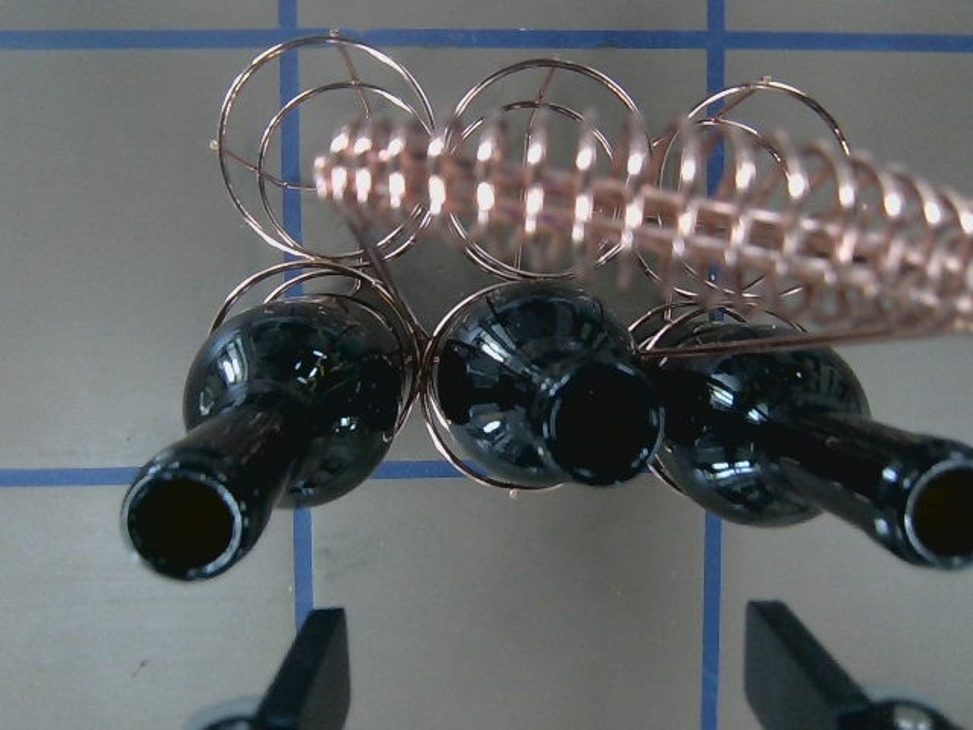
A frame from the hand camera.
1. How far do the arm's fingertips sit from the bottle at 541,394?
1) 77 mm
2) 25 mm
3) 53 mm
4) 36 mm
3
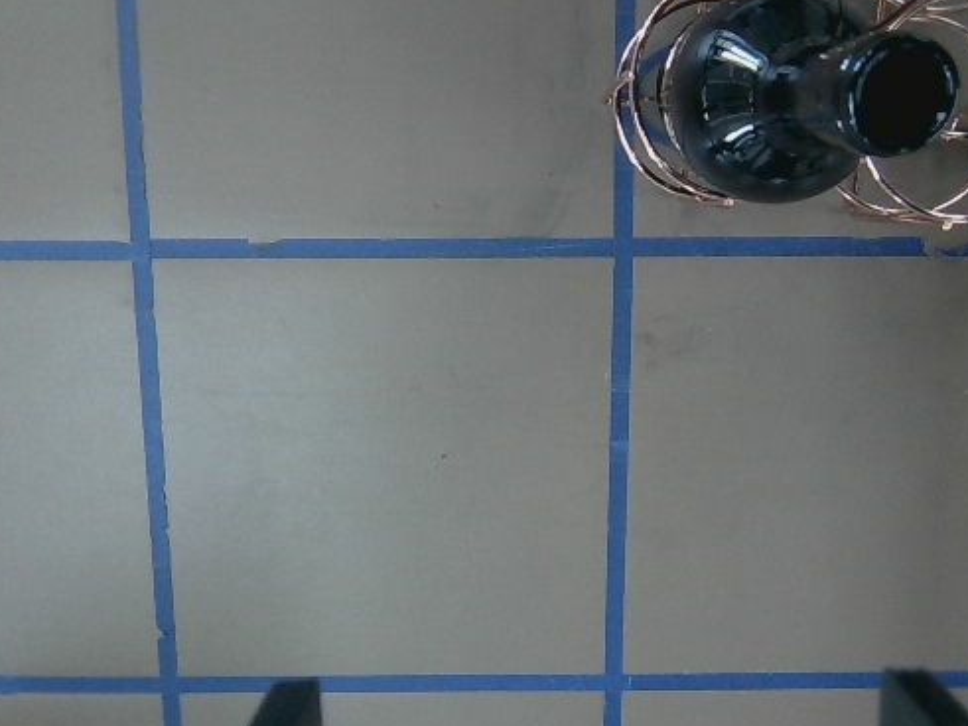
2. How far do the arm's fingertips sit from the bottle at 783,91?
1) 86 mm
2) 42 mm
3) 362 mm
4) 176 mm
4
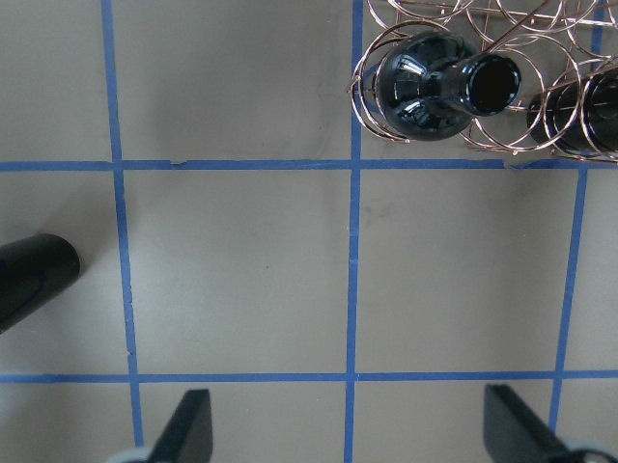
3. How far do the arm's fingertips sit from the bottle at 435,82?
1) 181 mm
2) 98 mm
1
